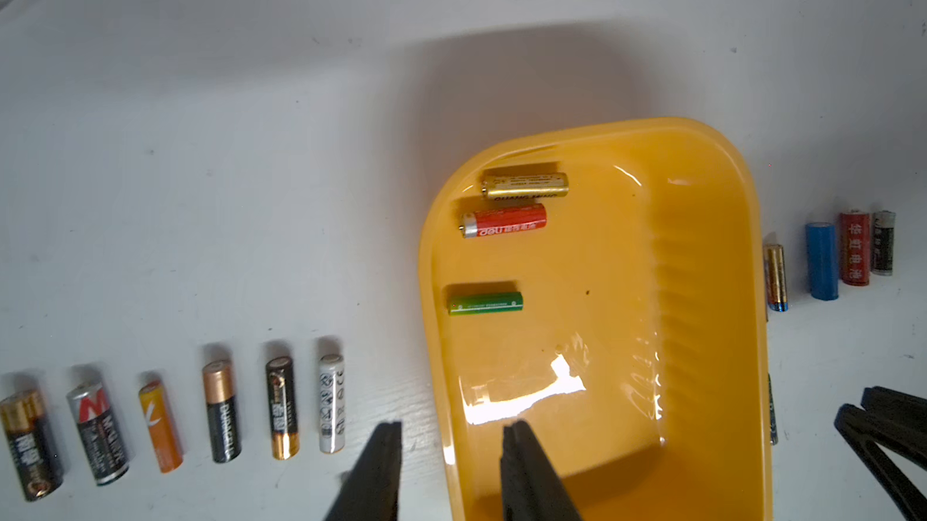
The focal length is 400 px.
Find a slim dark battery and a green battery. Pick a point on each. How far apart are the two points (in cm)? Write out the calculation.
Slim dark battery: at (219, 371), depth ≈ 20.6 cm
Green battery: at (486, 302), depth ≈ 22.7 cm
Difference across the image ≈ 14.3 cm
Depth difference = 22.7 − 20.6 = 2.1 cm
Straight-line distance = √(difference across the image² + depth difference²) = √(14.3² + 2.1²) = 14.5 cm
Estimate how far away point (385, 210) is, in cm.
22.3
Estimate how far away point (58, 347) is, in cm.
20.2
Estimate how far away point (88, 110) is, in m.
0.195
